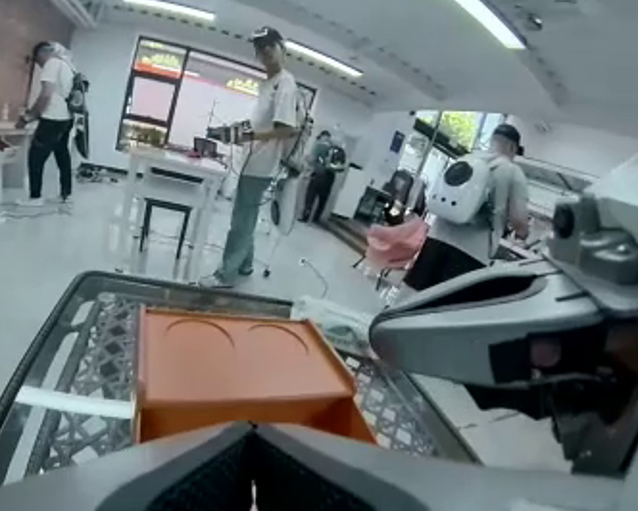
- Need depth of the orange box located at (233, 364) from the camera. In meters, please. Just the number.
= 0.30
